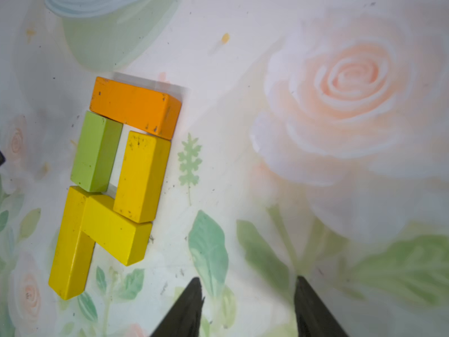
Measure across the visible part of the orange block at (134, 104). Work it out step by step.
Real span: about 2.8 cm
Endpoints: (129, 125), (140, 87)
Apparent span = sqrt((140 - 129)^2 + (125 - 87)^2) = 40 px
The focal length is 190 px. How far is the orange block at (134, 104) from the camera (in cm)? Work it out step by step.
Depth = focal length * real span / apparent span = 190 * 2.8 / 40 = 13.3 cm
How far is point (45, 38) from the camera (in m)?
0.221
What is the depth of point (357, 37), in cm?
10.0
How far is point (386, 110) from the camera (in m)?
0.094
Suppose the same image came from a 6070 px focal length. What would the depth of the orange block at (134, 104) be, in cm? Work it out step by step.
Depth = focal length * real span / apparent span = 6070 * 2.8 / 40 = 424.9 cm
